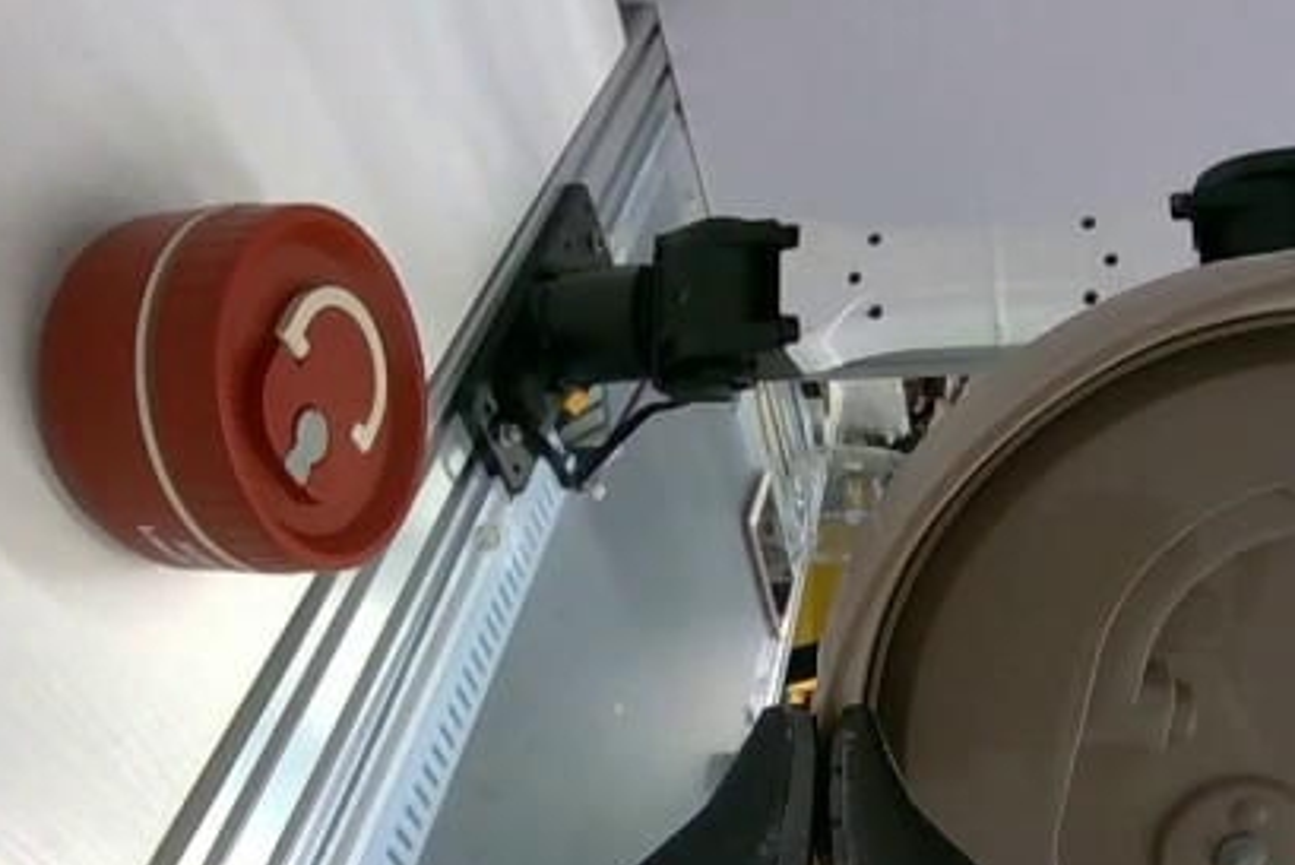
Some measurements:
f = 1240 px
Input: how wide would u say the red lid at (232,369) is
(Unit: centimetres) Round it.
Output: 12 cm
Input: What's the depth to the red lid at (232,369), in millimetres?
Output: 352 mm
